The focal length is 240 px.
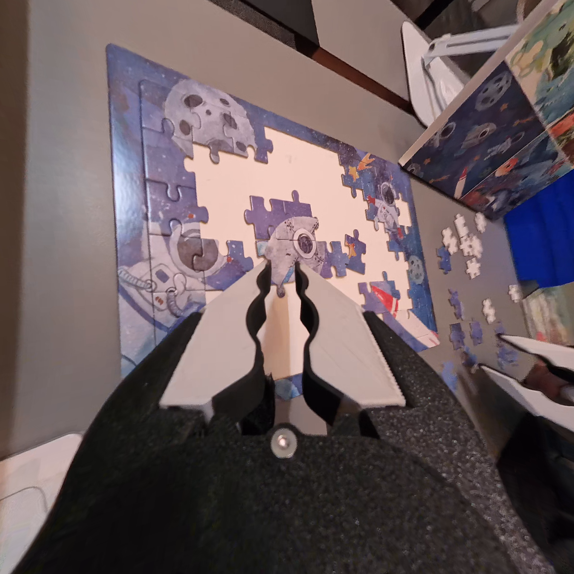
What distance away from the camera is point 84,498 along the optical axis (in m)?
0.047

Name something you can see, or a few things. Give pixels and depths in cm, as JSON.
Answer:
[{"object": "blue block", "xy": [543, 242], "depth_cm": 43.9}]

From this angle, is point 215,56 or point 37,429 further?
point 215,56

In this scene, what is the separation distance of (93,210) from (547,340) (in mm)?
781

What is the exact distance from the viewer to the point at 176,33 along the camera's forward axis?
0.157m

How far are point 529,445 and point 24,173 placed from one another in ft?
1.873

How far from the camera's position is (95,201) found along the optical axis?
120 mm

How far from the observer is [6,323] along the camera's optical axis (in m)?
0.098

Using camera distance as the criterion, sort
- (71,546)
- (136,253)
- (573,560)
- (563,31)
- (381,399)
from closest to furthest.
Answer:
(71,546)
(381,399)
(136,253)
(563,31)
(573,560)

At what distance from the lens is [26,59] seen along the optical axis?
113mm

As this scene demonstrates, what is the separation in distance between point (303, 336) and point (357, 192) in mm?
155

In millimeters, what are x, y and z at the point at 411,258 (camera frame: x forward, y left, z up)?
(273, -141, 32)

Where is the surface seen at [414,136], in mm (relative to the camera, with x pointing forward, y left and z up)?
(325, -172, 203)

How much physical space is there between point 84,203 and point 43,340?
6.5cm

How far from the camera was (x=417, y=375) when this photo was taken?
0.071 metres

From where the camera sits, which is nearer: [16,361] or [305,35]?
[16,361]

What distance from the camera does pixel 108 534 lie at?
0.131ft

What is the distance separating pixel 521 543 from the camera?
42 mm
